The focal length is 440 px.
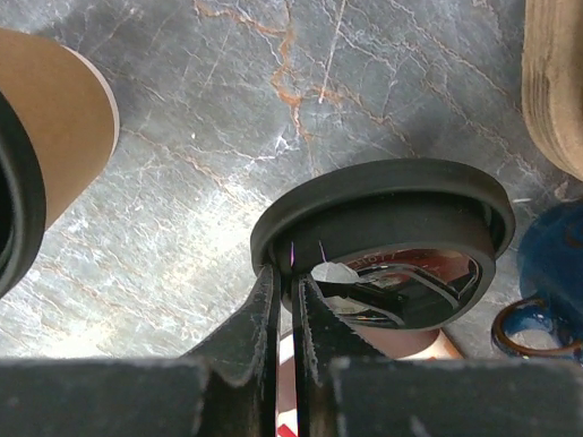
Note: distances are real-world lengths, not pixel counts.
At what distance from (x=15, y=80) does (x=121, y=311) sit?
144 mm

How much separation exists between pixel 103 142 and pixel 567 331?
184 millimetres

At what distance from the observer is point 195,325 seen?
233mm

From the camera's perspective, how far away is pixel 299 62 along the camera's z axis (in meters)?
0.182

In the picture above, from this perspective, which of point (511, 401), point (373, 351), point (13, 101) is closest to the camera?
point (511, 401)

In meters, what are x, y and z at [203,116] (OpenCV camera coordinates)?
(-0.038, -0.044, 0.192)

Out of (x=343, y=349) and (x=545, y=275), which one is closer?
(x=343, y=349)

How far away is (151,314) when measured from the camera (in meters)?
0.231

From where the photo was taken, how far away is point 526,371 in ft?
0.110

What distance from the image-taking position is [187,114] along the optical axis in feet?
0.629

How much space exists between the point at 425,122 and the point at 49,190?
14.6 cm

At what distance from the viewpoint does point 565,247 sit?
0.173 m

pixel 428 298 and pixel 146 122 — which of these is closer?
pixel 428 298

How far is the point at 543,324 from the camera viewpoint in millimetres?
168

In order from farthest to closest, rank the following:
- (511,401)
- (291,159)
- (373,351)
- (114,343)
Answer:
1. (114,343)
2. (291,159)
3. (373,351)
4. (511,401)

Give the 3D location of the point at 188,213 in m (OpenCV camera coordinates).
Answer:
(-0.048, -0.002, 0.209)

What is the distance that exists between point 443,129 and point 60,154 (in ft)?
0.486

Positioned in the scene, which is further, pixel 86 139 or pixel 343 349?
pixel 86 139

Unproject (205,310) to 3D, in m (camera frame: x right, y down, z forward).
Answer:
(-0.044, 0.048, 0.229)

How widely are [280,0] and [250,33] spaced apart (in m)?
0.017

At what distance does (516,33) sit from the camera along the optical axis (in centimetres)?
17.5

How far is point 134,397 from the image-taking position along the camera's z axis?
0.107ft
